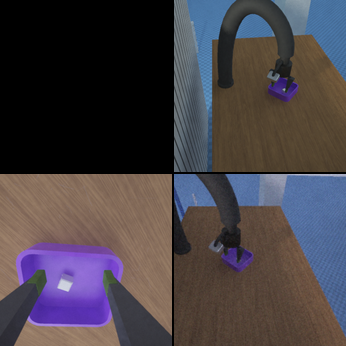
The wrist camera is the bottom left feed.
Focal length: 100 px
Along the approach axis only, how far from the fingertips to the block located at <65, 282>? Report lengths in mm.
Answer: 17 millimeters
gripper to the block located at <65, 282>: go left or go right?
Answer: left
